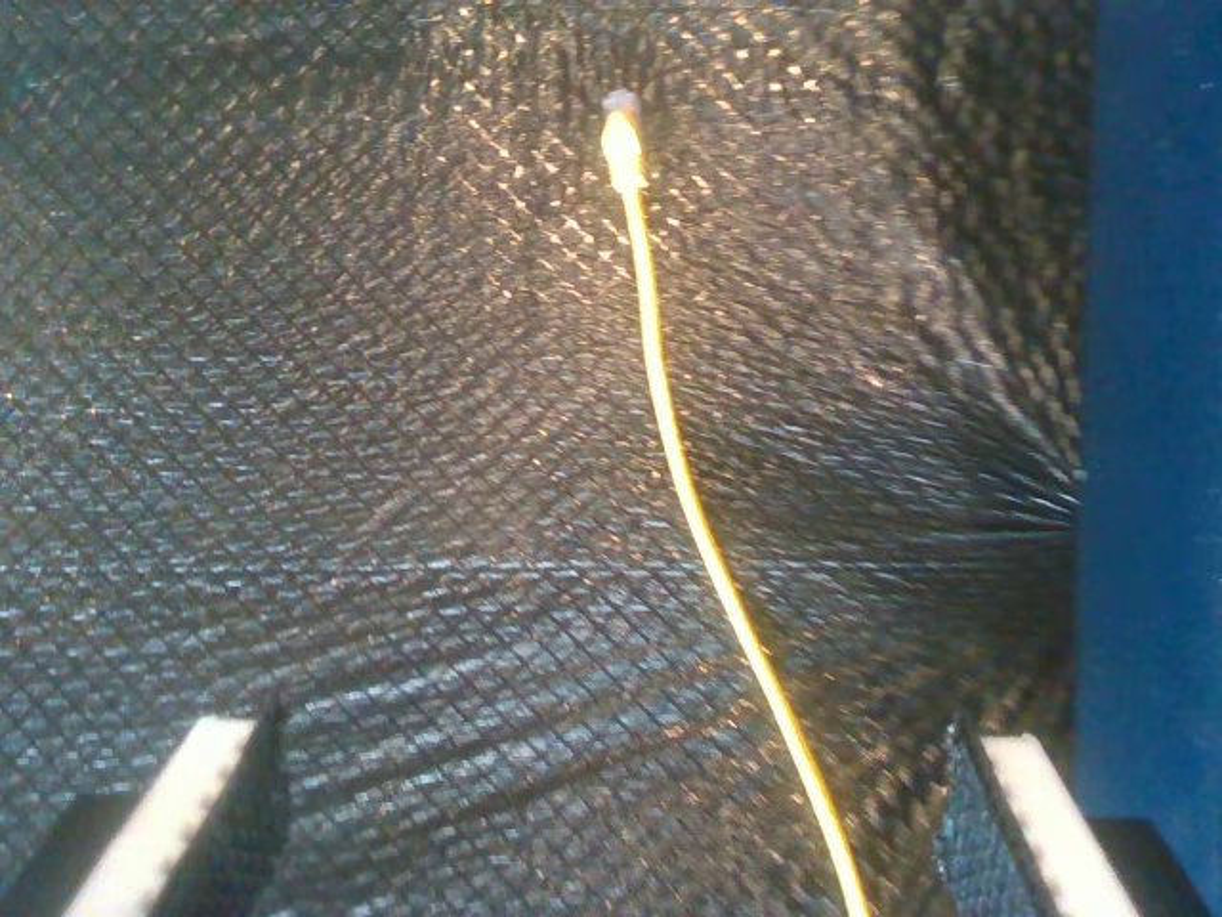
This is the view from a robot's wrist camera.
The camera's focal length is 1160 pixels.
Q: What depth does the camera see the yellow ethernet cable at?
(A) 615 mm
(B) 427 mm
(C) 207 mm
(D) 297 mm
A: B
